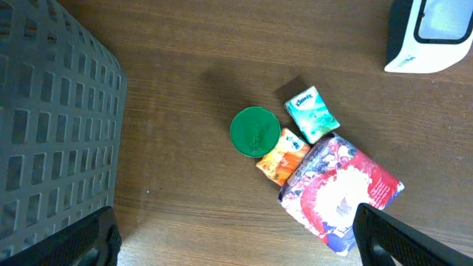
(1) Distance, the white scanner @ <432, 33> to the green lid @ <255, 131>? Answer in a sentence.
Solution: The white scanner @ <432, 33> and the green lid @ <255, 131> are 27.4 centimeters apart.
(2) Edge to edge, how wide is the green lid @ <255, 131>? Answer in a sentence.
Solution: To grasp the green lid @ <255, 131>, the gripper must open about 6.5 centimeters.
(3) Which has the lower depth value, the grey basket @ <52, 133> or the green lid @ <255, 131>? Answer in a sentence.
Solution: Looking at the grey basket @ <52, 133> and the green lid @ <255, 131>, what sits nearer the lens is the grey basket.
